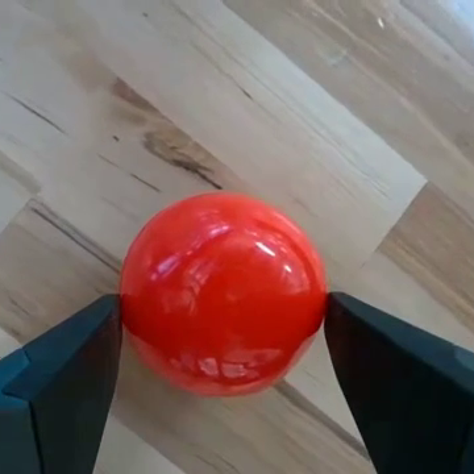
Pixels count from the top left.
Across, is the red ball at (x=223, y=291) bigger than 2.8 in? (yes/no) no
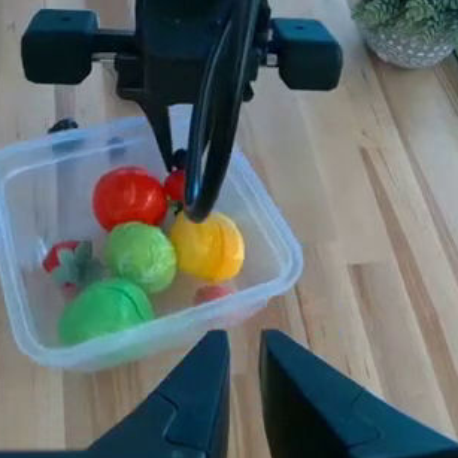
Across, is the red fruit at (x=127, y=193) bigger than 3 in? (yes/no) no
